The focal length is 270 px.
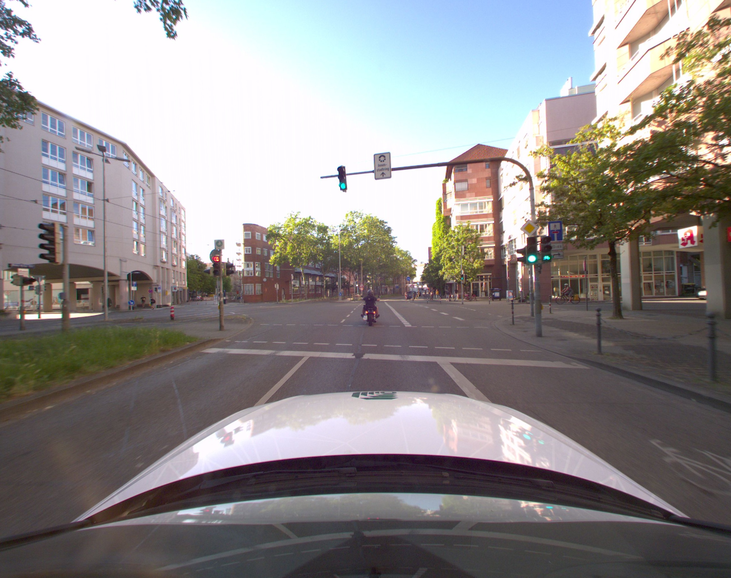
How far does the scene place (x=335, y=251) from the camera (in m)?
65.2

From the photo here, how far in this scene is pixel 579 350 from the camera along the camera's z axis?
6567 mm

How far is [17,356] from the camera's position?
5.05 meters

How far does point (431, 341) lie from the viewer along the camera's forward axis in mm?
8196

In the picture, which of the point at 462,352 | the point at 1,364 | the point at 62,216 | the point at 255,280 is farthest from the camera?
the point at 255,280

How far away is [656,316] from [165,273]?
198 feet

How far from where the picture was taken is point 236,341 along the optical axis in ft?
28.4

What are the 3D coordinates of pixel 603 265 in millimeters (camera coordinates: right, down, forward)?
(26220, -2409, 30802)

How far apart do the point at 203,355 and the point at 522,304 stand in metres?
23.6

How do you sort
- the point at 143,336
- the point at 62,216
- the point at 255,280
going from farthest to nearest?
1. the point at 255,280
2. the point at 62,216
3. the point at 143,336

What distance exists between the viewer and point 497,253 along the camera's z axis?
139 ft

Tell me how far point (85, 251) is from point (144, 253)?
1027cm

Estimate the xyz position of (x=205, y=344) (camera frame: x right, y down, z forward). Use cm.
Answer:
(-476, 161, 788)

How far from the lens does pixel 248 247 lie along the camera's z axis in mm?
61089

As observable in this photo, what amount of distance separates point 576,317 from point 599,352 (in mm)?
8090

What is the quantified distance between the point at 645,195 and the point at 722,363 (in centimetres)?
438

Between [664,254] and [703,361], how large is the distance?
1406 inches

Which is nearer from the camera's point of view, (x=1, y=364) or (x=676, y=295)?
(x=1, y=364)

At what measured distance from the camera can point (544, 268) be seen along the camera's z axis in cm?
2808

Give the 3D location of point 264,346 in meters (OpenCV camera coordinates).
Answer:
(-3.08, 1.69, 7.95)

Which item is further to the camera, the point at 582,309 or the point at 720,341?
the point at 582,309

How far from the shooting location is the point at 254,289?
61396 millimetres
